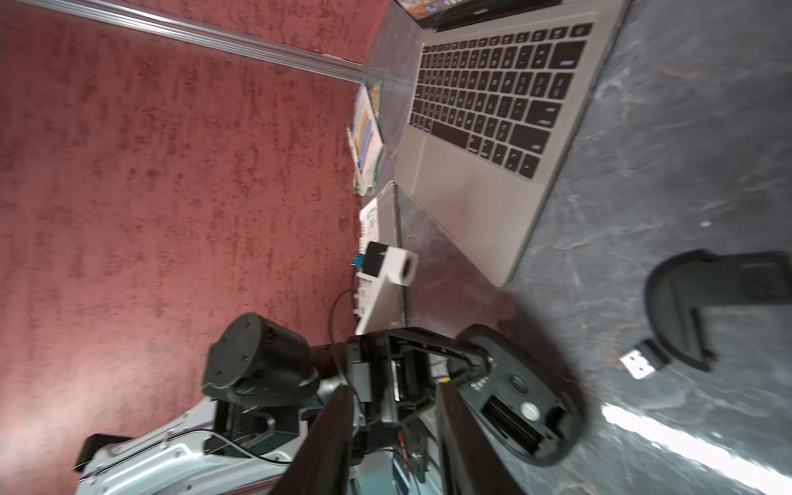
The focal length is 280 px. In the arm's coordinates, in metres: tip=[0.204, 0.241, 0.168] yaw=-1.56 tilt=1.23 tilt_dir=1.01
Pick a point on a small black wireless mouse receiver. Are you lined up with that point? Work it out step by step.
Small black wireless mouse receiver: at (643, 364)
Spot straight below the gripper: (656, 349)
Gap right in the picture ~ -0.006 m
Gap up in the picture ~ -0.010 m
Picture right, in the arm's axes = (cos(yaw), sin(yaw)) = (cos(-1.56), sin(-1.56)) = (0.011, -1.000)
Picture up, in the arm's axes = (-sin(yaw), cos(yaw)) = (1.000, 0.011)
Move = gap right * picture right + gap up * picture up = -0.006 * (0.011, -1.000) + (-0.010) * (1.000, 0.011) = (-0.010, 0.006) m
Target = tip + move = (0.204, 0.241) + (-0.010, 0.006) = (0.194, 0.247) m
Distance to move = sqrt((-0.010)**2 + 0.006**2) = 0.012 m
Lined up (within 0.02 m)? 0.012 < 0.02, so yes
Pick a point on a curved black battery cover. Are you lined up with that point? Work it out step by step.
Curved black battery cover: at (685, 308)
Spot straight below the gripper: (656, 349)
Gap right in the picture ~ 0.016 m
Gap up in the picture ~ 0.024 m
Picture right, in the arm's axes = (cos(yaw), sin(yaw)) = (cos(-1.56), sin(-1.56)) = (0.011, -1.000)
Picture up, in the arm's axes = (-sin(yaw), cos(yaw)) = (1.000, 0.011)
Move = gap right * picture right + gap up * picture up = 0.016 * (0.011, -1.000) + 0.024 * (1.000, 0.011) = (0.024, -0.016) m
Target = tip + move = (0.204, 0.241) + (0.024, -0.016) = (0.228, 0.225) m
Distance to move = sqrt(0.024**2 + (-0.016)**2) = 0.029 m
Lined up (within 0.02 m)? 0.029 >= 0.02, so no
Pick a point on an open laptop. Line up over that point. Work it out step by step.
Open laptop: at (479, 193)
Spot straight below the gripper: (656, 349)
Gap right in the picture ~ -0.134 m
Gap up in the picture ~ 0.112 m
Picture right, in the arm's axes = (cos(yaw), sin(yaw)) = (cos(-1.56), sin(-1.56)) = (0.011, -1.000)
Picture up, in the arm's axes = (-sin(yaw), cos(yaw)) = (1.000, 0.011)
Move = gap right * picture right + gap up * picture up = -0.134 * (0.011, -1.000) + 0.112 * (1.000, 0.011) = (0.111, 0.135) m
Target = tip + move = (0.204, 0.241) + (0.111, 0.135) = (0.315, 0.376) m
Distance to move = sqrt(0.111**2 + 0.135**2) = 0.175 m
Lined up already (within 0.02 m)? 0.175 >= 0.02, so no
